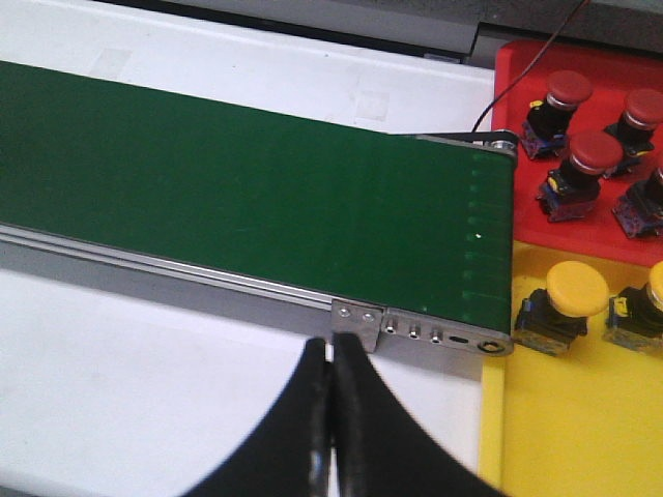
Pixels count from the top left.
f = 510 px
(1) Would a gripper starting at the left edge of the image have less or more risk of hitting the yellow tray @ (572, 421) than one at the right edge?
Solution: less
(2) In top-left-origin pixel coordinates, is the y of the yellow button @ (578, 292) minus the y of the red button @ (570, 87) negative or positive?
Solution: positive
